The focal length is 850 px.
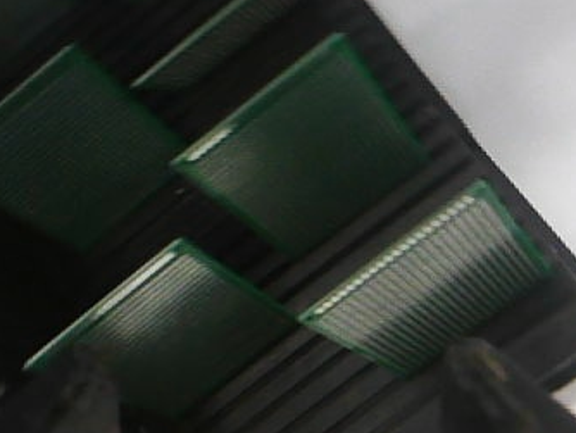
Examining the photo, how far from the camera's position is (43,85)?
27.2cm

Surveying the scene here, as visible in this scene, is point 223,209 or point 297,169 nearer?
point 297,169

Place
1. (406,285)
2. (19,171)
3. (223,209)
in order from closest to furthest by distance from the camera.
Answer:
(406,285) < (19,171) < (223,209)

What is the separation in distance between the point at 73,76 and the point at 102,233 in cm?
7.7

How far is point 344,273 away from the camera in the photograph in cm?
31.0

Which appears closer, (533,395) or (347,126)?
(533,395)

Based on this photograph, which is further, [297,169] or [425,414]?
[425,414]

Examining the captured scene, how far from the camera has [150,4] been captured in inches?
13.70

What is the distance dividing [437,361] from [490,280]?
42mm

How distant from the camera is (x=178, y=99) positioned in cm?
32.9

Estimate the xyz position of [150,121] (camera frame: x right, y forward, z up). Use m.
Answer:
(-0.049, 0.303, 0.034)

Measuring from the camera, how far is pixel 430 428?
0.965ft

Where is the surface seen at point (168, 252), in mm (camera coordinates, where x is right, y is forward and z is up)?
(-35, 244, -10)

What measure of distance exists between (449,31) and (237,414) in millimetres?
174

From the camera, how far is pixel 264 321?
0.963 feet

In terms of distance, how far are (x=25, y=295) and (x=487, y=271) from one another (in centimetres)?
15.6

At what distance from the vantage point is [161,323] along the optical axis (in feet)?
0.872

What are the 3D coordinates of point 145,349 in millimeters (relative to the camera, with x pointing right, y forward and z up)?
(-46, 272, -43)

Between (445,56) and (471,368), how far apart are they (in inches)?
9.85

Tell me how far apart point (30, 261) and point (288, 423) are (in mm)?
112

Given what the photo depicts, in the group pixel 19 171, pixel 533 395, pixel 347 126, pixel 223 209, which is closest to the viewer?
pixel 533 395

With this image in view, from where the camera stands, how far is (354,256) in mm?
310

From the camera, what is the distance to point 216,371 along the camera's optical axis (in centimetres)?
30.3
